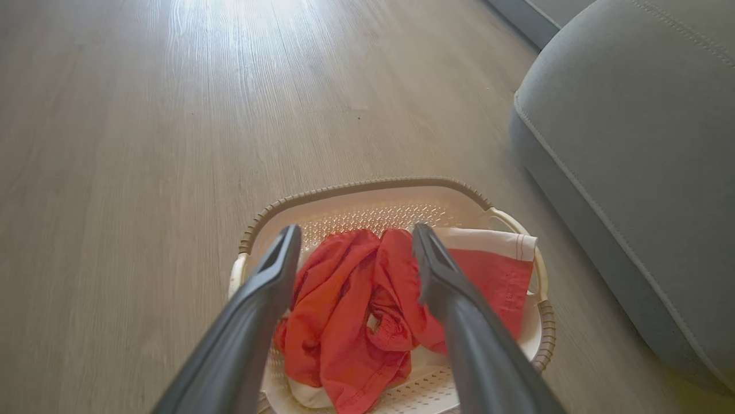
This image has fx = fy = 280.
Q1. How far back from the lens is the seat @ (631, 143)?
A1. ~0.362 meters

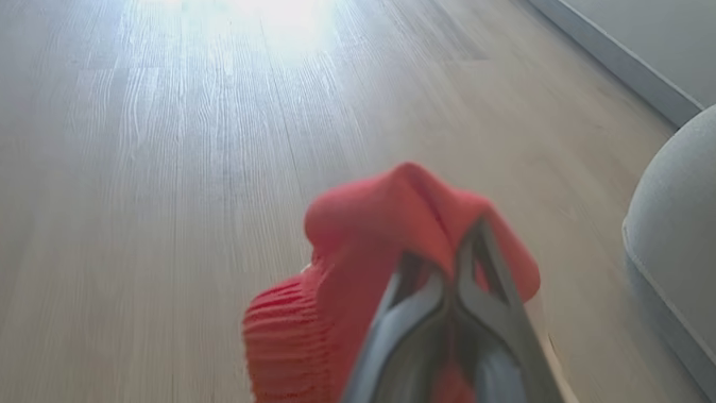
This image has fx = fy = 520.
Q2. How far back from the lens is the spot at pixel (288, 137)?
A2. ~0.993 meters

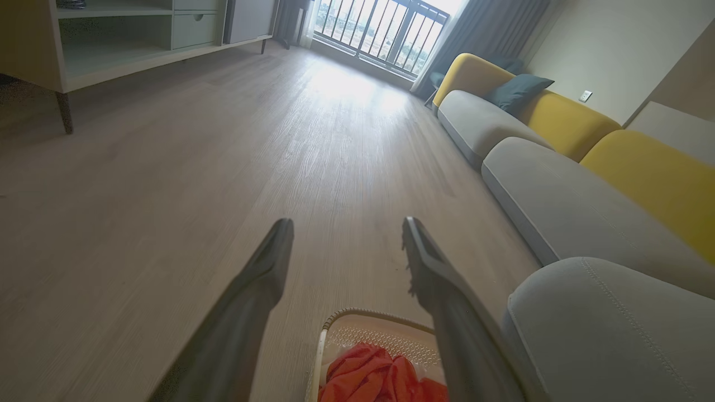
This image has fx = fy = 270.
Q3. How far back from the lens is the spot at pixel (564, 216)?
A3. ~1.102 meters

